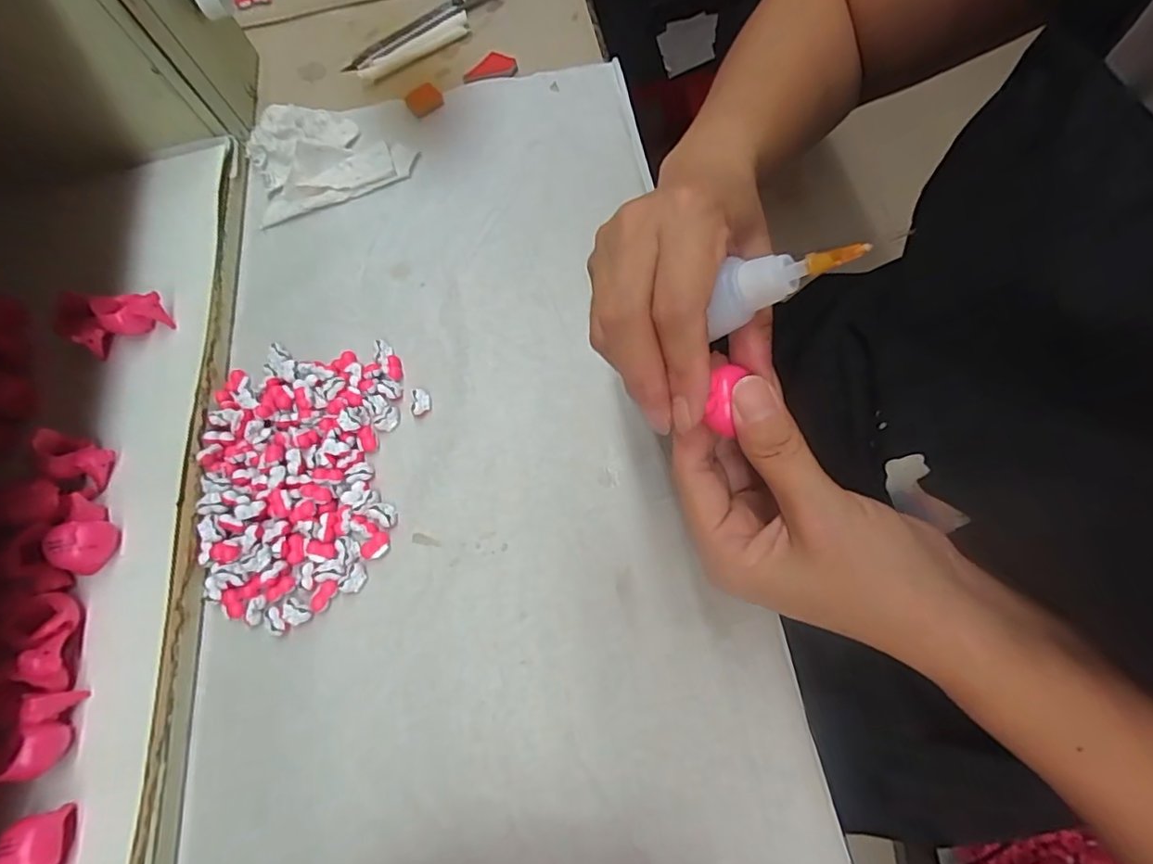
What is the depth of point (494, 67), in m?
0.389
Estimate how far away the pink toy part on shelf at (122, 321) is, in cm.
31.1
